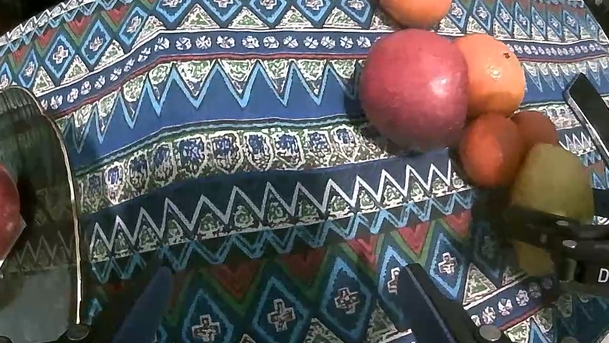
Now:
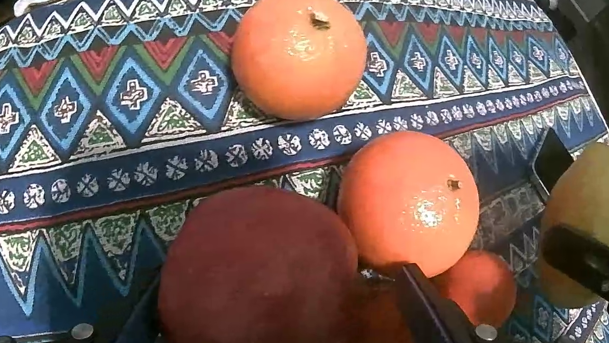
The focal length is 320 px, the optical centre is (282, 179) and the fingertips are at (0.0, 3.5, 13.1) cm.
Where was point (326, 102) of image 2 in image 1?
[433, 15]
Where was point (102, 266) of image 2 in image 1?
[302, 84]
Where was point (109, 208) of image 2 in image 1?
[307, 55]
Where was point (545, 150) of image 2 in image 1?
[577, 85]
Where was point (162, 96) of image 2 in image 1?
[331, 5]
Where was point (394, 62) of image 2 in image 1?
[466, 11]
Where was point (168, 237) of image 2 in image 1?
[345, 76]
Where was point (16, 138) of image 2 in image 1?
[232, 11]
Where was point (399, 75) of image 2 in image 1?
[470, 19]
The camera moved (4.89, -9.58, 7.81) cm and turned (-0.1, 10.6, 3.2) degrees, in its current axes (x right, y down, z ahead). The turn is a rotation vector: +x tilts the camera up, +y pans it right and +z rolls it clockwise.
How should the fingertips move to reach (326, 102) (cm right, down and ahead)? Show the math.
Match in image 1: (433, 15)
Lens distortion: too large to triangulate
Estimated depth: about 13.5 cm
Right of the camera = (x - centre x) * depth / focal length = (326 - 282) * 13.5 / 320 = 1.9 cm
Down from the camera = (y - centre y) * depth / focal length = (102 - 179) * 13.5 / 320 = -3.2 cm
From the fingertips = (right, down, depth) - fingertips = (1.9, -3.2, 13.5) - (0.0, 3.5, 13.1) = (1.9, -6.7, 0.4) cm
Between the fingers? no
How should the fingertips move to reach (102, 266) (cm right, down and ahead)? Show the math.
Match in image 1: (302, 84)
Lens distortion: too large to triangulate
Estimated depth: about 11.5 cm
Right of the camera: about -7.6 cm
Down from the camera: about 3.6 cm
From the fingertips = (right, down, depth) - fingertips = (-7.6, 3.6, 11.5) - (0.0, 3.5, 13.1) = (-7.6, 0.1, -1.6) cm
Between the fingers? no
